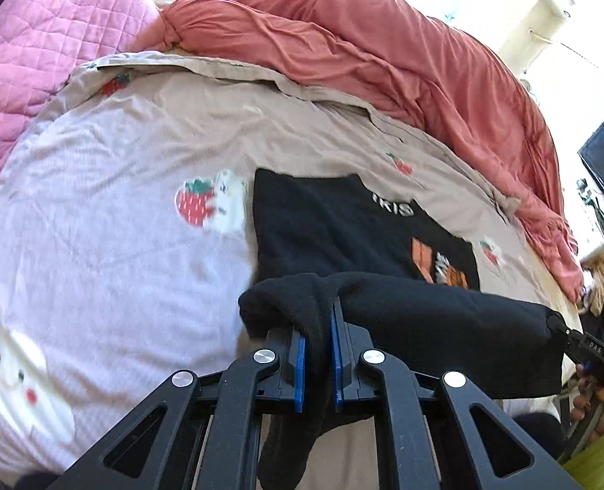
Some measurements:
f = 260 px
Is point column 271, row 346 further away from the camera than point column 362, row 79? Reply YES or NO. NO.
Looking at this photo, is point column 359, row 455 farther from the camera than point column 279, row 445? Reply YES or NO. YES.
Report the depth value at point column 516, row 175. [cm] No need to be exact. Leave out the unit. 69
Can you tell how far point column 284, row 274 is from the camera, in cm? No need to be exact. Leave out the unit. 24
How far away from the viewer does point column 105, row 167 sit, in cm? No need to be exact. Leave out the unit. 24
